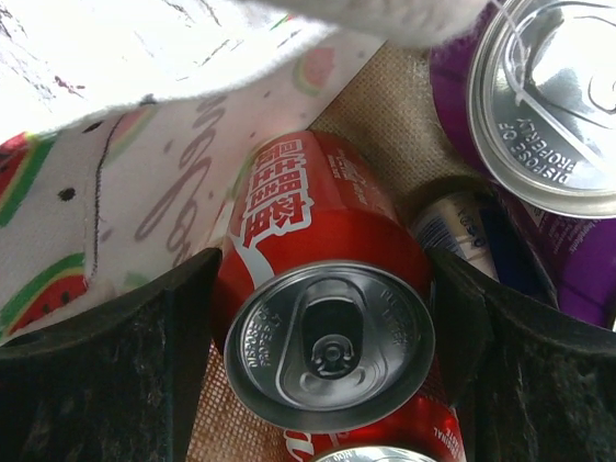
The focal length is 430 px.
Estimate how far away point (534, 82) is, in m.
0.077
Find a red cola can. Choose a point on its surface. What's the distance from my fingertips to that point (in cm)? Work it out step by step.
Where the fingertips would meet: pixel (323, 253), depth: about 14.9 cm
Red cola can: pixel (322, 291), depth: about 10.6 cm
Forward = object depth - fingertip depth = 10.6 - 14.9 = -4.3 cm
Right of the fingertips: about 0.2 cm
Down from the fingertips: about 0.4 cm
Straight-line distance = sqrt(forward^2 + right^2 + down^2) = sqrt((-4.3)^2 + 0.2^2 + 0.4^2) = 4.3 cm
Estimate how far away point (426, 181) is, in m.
0.213
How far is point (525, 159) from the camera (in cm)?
8.5
